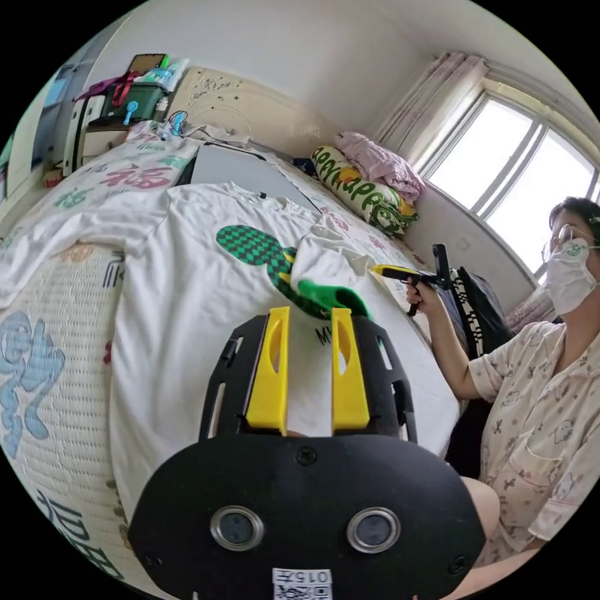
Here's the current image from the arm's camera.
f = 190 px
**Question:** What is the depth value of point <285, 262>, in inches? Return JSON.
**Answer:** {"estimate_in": 17.0}

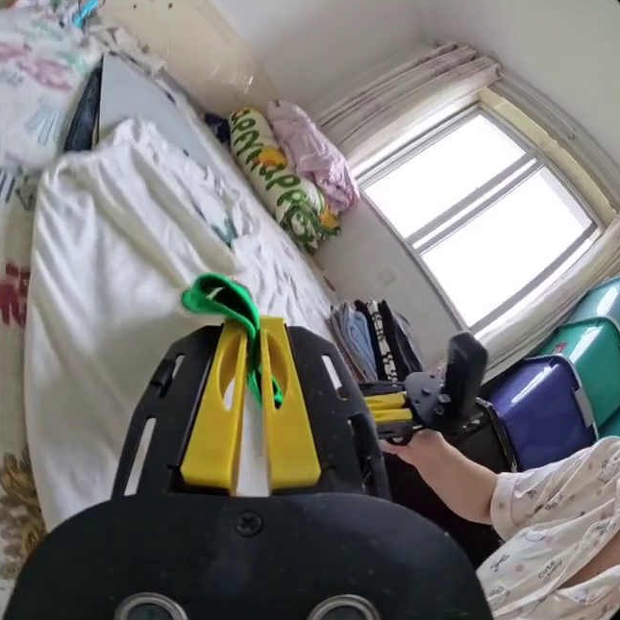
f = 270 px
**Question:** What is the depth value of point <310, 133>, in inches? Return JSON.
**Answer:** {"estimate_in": 69.6}

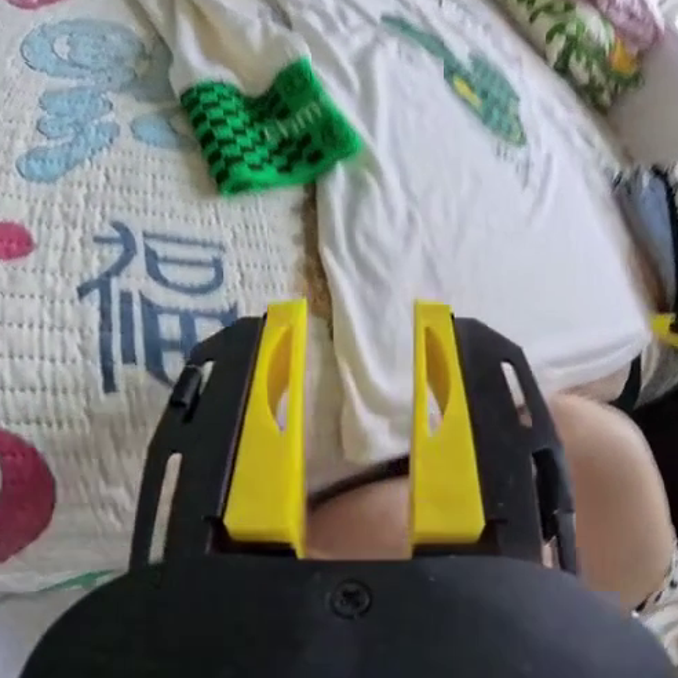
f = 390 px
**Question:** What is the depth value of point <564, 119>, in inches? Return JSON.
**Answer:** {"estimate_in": 37.2}

